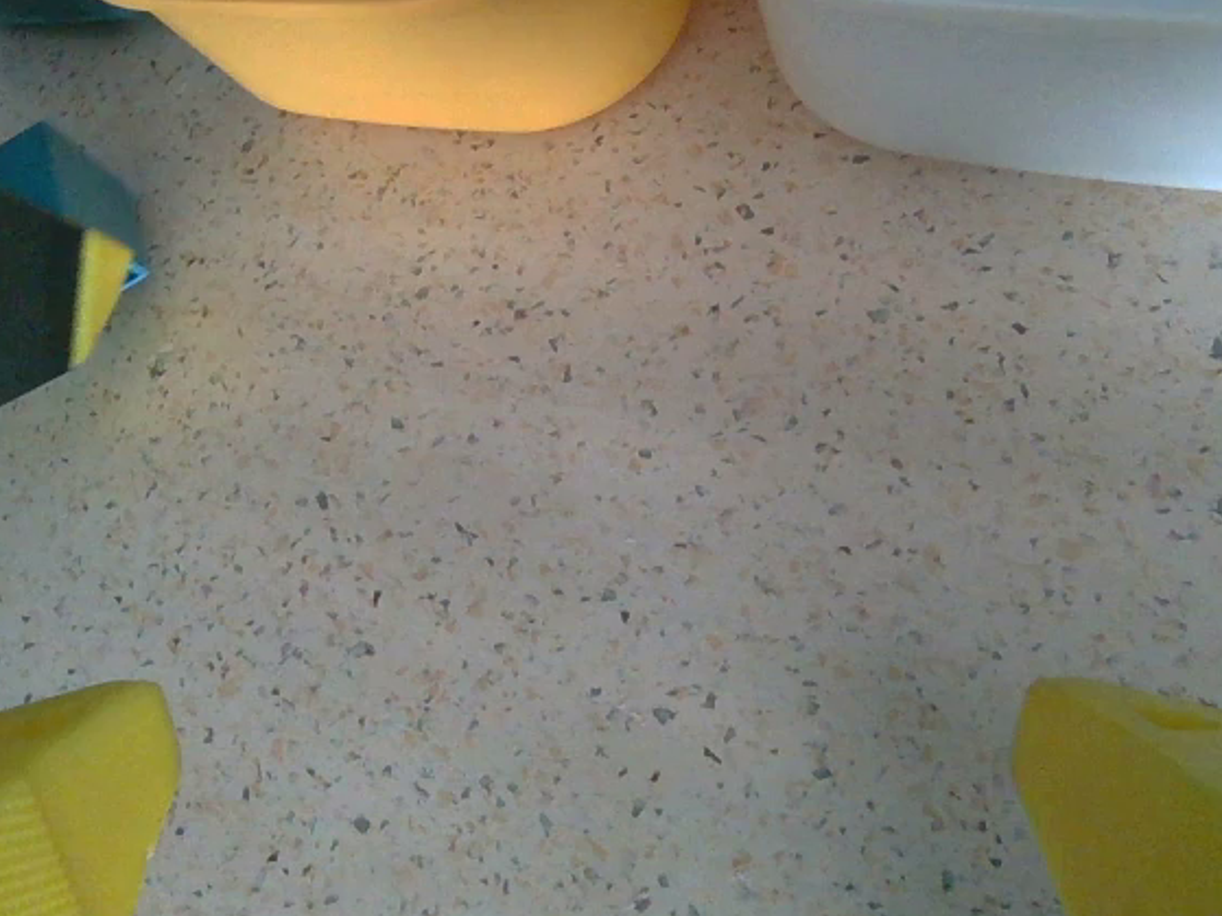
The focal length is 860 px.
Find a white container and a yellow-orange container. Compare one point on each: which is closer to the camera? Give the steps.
White container: at (1131, 81), depth ≈ 13.5 cm
Yellow-orange container: at (523, 42), depth ≈ 18.0 cm
Depths: 13.5 < 18.0
Closer to the camera: white container
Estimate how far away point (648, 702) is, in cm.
17.4
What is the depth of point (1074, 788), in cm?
8.3
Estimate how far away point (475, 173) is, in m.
0.228
